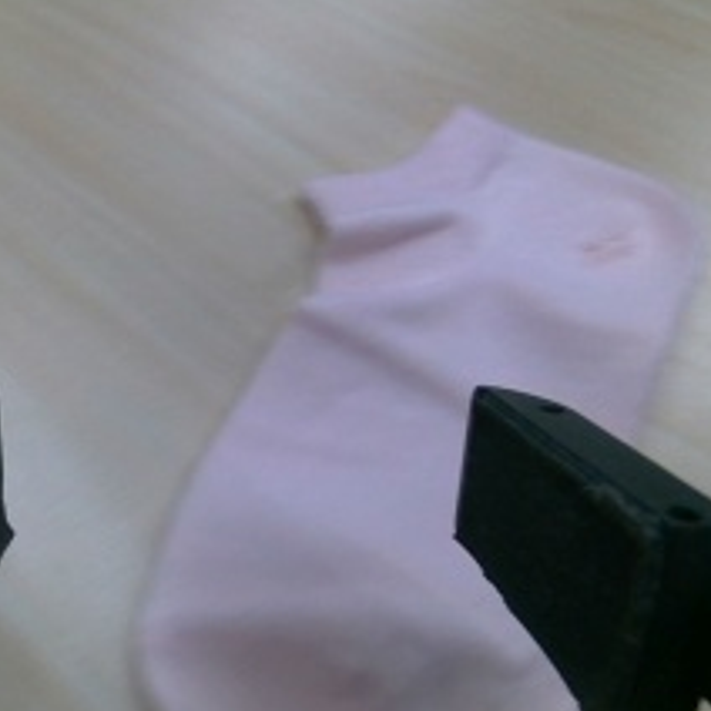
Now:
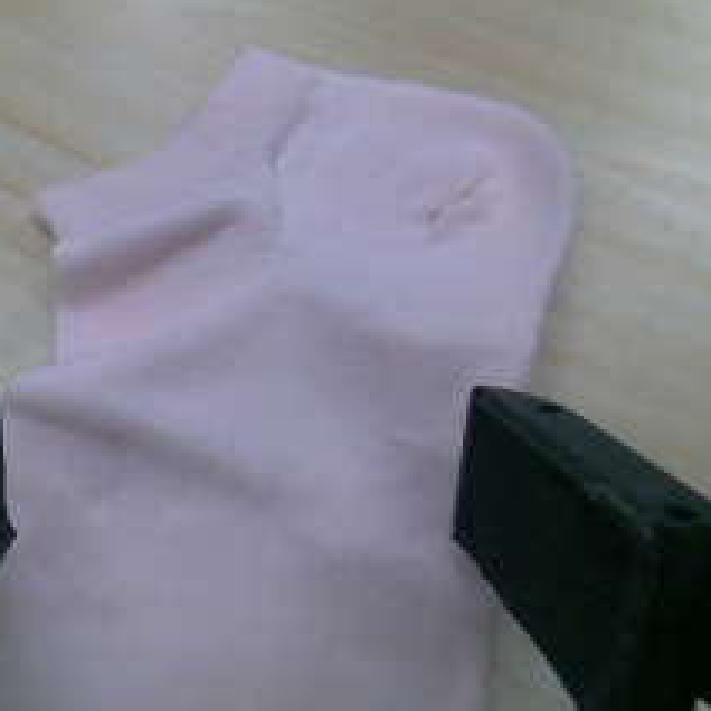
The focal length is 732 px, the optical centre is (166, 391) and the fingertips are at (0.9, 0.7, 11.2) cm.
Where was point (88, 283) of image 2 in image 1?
[348, 247]
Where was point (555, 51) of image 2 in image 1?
[688, 150]
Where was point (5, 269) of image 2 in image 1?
[273, 230]
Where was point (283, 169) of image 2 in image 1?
[485, 196]
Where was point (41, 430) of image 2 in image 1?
[315, 340]
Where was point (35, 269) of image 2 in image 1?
[295, 234]
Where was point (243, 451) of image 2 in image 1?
[455, 377]
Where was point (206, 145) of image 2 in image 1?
[430, 170]
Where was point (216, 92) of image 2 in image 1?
[437, 133]
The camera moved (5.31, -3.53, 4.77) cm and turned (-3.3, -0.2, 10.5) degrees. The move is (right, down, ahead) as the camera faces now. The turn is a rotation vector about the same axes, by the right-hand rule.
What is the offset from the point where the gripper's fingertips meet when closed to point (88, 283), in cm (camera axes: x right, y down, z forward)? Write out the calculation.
Match in image 1: (348, 247)
Lens distortion: small
Corrected for the turn = (348, 247) rotated by (3.3, 0.2, -10.5) degrees = (320, 171)
Shift in x = 320 - 88 = 232 px
Pixels from centre = 320 - 166 = 154 px
Depth = (focal length * move right - pixels from centre * move ahead) / shift = (732 * 5.31 - 154 * 4.77) / 232 = (3886.92 - 734.58) / 232 = 3152.34 / 232 = 13.6 cm
Right of the camera = (x - centre x) * depth / focal length = (88 - 166) * 13.6 / 732 = -1.4 cm
Down from the camera = (y - centre y) * depth / focal length = (283 - 391) * 13.6 / 732 = -2.0 cm
From the fingertips = (right, down, depth) - fingertips = (-1.4, -2.0, 13.6) - (0.9, 0.7, 11.2) = (-2.3, -2.7, 2.4) cm
Is that point where the fingertips would close? no
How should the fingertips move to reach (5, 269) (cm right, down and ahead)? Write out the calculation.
Match in image 1: (273, 230)
Lens distortion: small
Corrected for the turn = (273, 230) rotated by (3.3, 0.2, -10.5) degrees = (242, 168)
Shift in x = 242 - 5 = 237 px
Pixels from centre = 242 - 166 = 76 px
Depth = (focal length * move right - pixels from centre * move ahead) / shift = (732 * 5.31 - 76 * 4.77) / 237 = (3886.92 - 362.52) / 237 = 3524.4 / 237 = 14.9 cm
Right of the camera = (x - centre x) * depth / focal length = (5 - 166) * 14.9 / 732 = -3.3 cm
Down from the camera = (y - centre y) * depth / focal length = (269 - 391) * 14.9 / 732 = -2.5 cm
From the fingertips = (right, down, depth) - fingertips = (-3.3, -2.5, 14.9) - (0.9, 0.7, 11.2) = (-4.2, -3.2, 3.7) cm
Is that point where the fingertips would close? no
